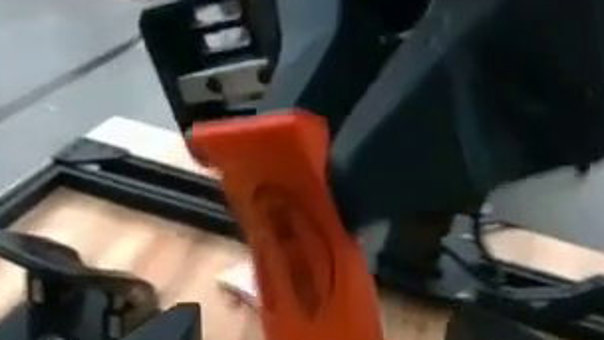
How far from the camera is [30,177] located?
64.4 centimetres

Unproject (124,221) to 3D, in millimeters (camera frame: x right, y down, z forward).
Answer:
(-177, 52, 629)

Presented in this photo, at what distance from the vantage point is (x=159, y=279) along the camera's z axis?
0.559 meters

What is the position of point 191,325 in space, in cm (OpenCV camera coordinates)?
(-1.6, 2.3, 9.3)

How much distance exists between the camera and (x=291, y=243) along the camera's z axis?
108mm

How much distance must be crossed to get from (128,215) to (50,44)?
122.17 inches

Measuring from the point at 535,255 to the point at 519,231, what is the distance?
0.147 feet

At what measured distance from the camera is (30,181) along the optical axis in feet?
2.101

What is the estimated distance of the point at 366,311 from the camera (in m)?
0.111

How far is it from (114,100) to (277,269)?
2994mm

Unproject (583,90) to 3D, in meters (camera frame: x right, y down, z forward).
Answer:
(0.058, -0.016, 0.138)

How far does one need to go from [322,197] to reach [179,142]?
0.696 meters

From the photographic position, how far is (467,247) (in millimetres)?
636

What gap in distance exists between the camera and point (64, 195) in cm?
65.0

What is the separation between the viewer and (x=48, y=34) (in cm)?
354.5

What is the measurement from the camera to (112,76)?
125.57 inches
